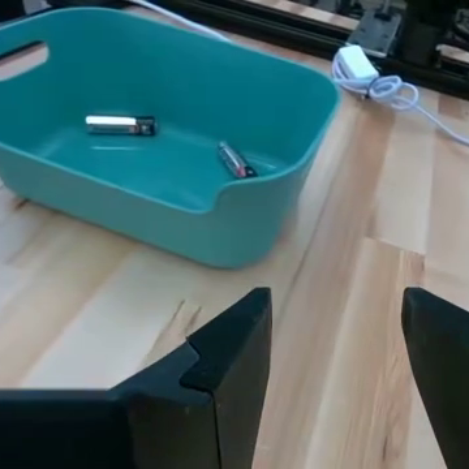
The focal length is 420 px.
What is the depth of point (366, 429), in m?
0.20
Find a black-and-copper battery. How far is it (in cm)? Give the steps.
Position in the image: (103, 124)
Edge pixels: (87, 125), (155, 125)
Size in the image = 155 − 87 = 68 px
Real size ≈ 4.9 cm
Depth = focal length × real size / size in the image = 420 × 4.9 / 68 = 30.3 cm
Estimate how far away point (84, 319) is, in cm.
21.0
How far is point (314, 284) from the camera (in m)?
0.25
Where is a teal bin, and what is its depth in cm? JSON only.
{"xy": [132, 73], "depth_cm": 30.8}
